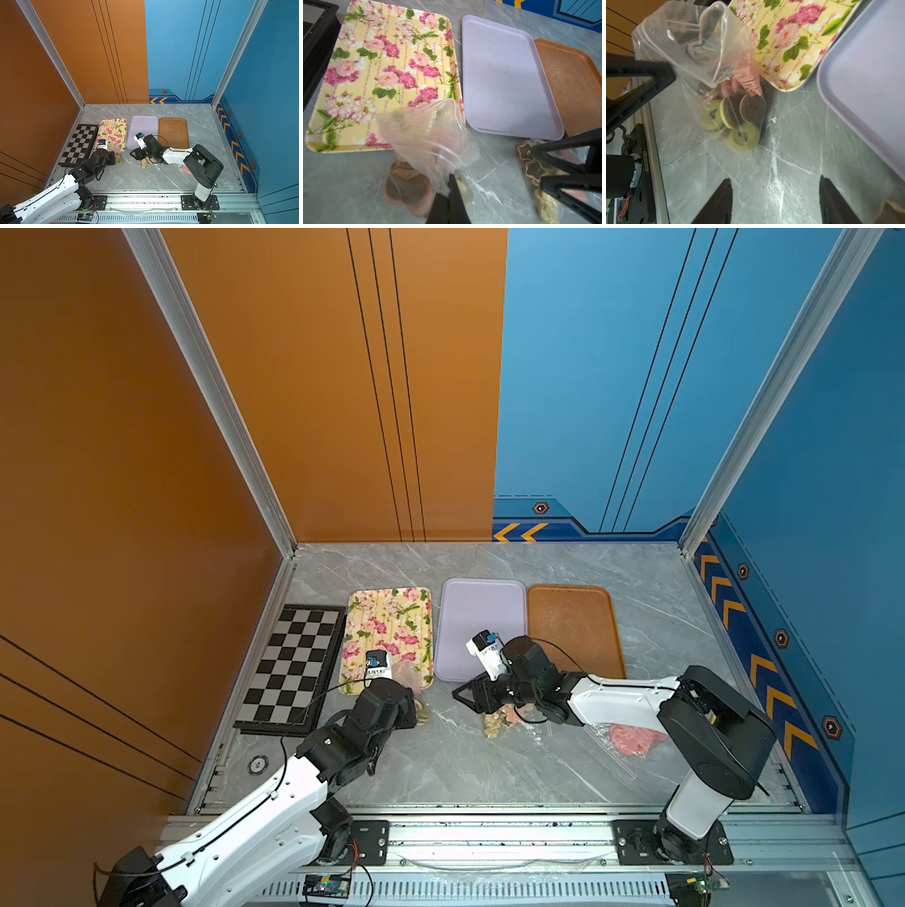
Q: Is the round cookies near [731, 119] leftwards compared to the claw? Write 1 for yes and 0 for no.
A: 1
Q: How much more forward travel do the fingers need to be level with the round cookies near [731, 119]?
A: ~7.9cm
